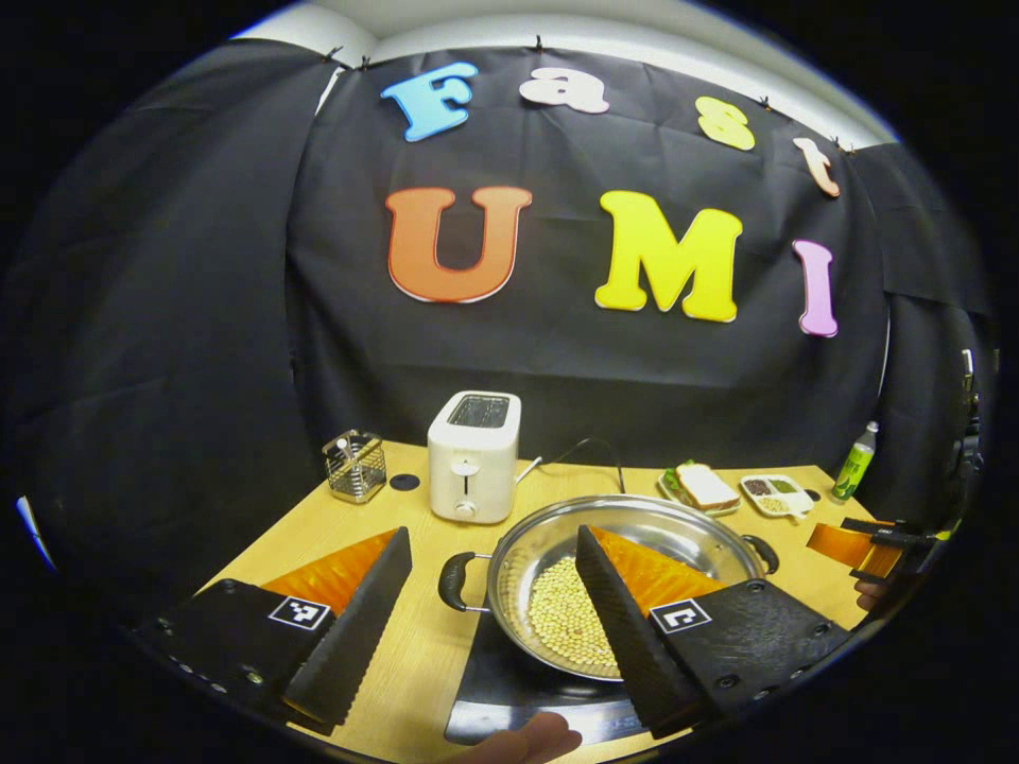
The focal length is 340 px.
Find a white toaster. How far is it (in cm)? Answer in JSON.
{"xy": [472, 456], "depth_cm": 41.0}
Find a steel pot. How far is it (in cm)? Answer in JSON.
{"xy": [564, 545], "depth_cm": 32.1}
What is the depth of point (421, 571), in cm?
34.0
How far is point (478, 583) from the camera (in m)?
0.32
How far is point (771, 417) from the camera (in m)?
0.65
